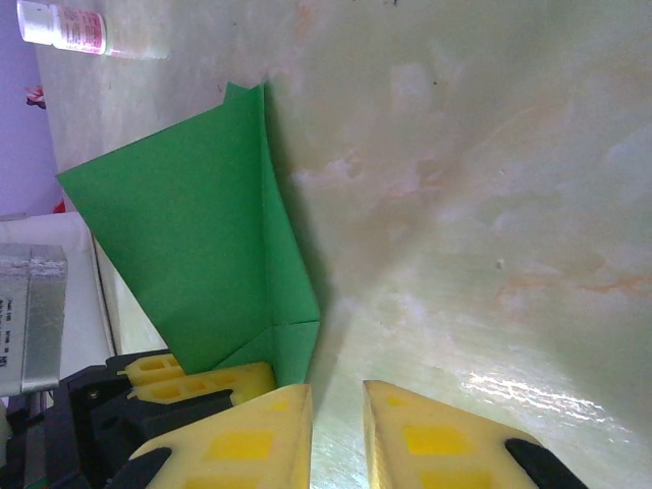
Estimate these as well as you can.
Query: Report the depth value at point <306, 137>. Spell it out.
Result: Fifteen centimetres
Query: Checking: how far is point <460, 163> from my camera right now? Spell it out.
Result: Eleven centimetres
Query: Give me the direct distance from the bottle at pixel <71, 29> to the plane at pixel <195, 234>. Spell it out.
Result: Twenty-four centimetres
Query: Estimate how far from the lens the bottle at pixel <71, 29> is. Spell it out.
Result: Twenty-nine centimetres
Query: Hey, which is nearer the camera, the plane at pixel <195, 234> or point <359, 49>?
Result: Point <359, 49>
